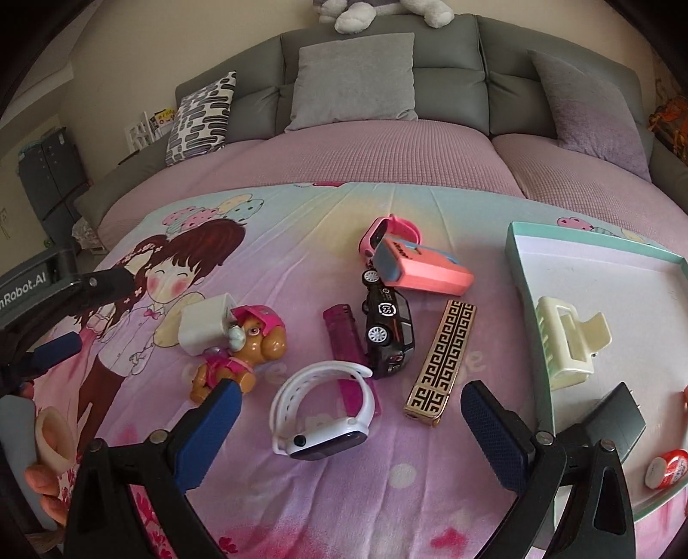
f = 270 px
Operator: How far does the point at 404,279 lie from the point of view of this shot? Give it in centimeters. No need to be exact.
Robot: 15 cm
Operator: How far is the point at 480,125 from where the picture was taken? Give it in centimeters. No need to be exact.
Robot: 63 cm
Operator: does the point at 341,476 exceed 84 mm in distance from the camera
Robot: yes
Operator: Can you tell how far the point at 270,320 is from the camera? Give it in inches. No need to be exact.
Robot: 6 in
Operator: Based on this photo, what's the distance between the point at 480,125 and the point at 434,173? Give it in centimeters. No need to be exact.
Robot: 55 cm
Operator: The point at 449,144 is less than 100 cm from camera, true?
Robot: yes
